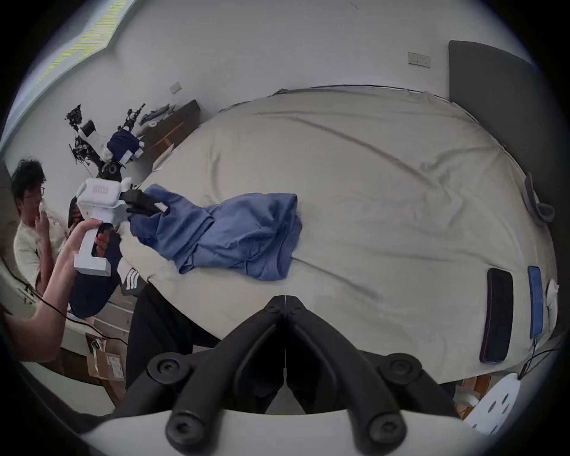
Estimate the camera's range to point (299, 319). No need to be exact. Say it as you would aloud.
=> Eight centimetres
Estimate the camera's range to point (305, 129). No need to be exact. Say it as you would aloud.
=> Fifty-two centimetres
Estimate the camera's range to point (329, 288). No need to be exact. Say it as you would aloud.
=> Twenty-two centimetres
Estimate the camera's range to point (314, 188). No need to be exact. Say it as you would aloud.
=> Thirty-four centimetres
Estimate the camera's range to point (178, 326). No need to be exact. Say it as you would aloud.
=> Twenty-nine centimetres
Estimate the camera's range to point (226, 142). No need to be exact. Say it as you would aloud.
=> Sixty-seven centimetres
